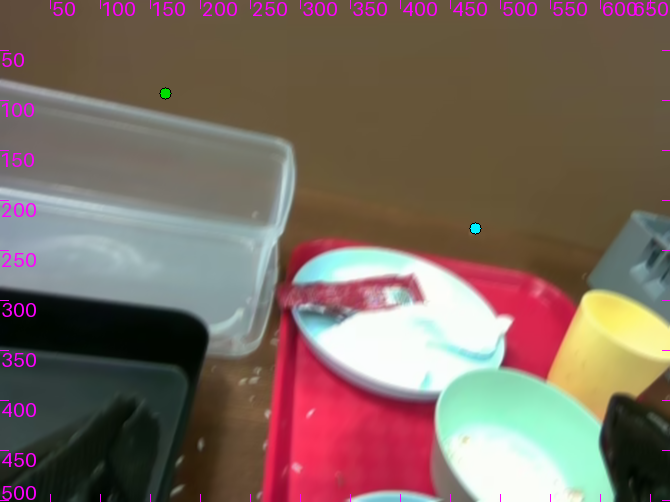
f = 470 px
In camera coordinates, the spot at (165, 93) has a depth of 56.7 cm.
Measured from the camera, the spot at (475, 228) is 62.6 cm away.
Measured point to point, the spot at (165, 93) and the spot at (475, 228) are 42.4 cm apart.
